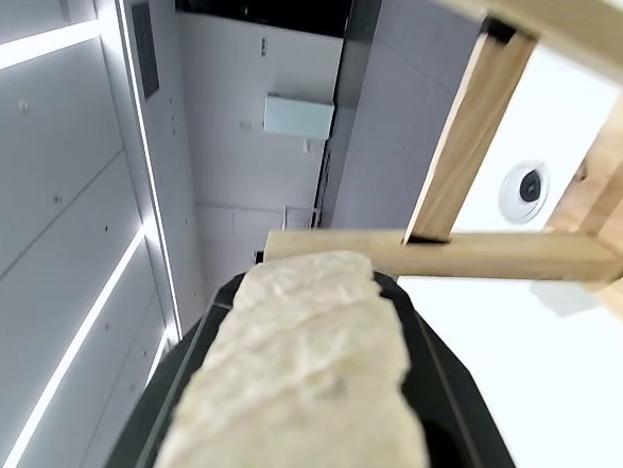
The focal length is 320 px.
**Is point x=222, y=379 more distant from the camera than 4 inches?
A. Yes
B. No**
B.

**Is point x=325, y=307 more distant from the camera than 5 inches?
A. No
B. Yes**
A.

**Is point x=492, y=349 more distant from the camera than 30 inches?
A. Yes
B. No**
B.

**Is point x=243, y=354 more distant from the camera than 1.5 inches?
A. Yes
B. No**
A.

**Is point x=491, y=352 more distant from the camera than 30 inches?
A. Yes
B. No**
B.

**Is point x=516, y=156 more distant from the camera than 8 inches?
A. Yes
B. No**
A.

